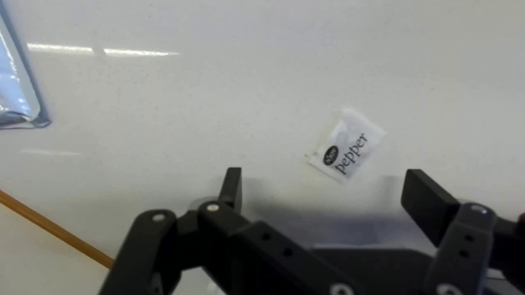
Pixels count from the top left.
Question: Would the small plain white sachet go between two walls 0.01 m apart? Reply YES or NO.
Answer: NO.

